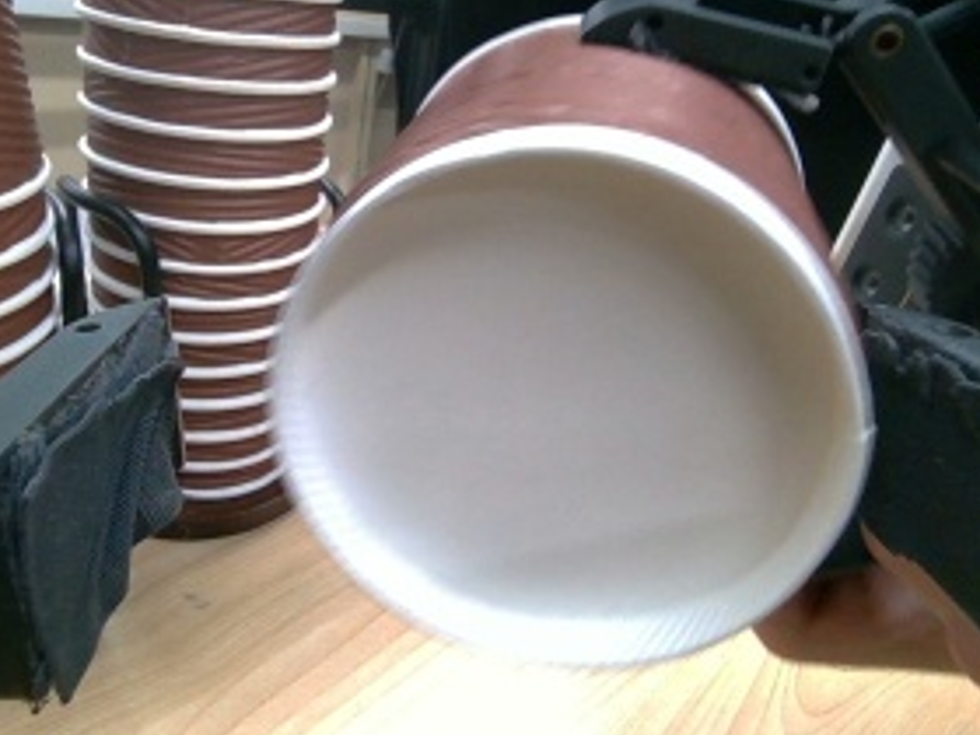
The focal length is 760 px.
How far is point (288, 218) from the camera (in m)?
0.267
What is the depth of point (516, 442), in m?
0.075
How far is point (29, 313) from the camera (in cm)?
21.8
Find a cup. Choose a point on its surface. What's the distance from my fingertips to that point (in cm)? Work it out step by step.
Where the fingertips would meet: at (496, 368), depth ≈ 11.2 cm
Cup: at (572, 393), depth ≈ 7.2 cm
Forward = object depth - fingertip depth = 7.2 - 11.2 = -4.0 cm
Right of the fingertips ≈ 0.3 cm
Down from the fingertips ≈ 0.0 cm
Straight-line distance = √(forward² + right² + down²) = √((-4.0)² + 0.3² + 0.0²) = 4.0 cm
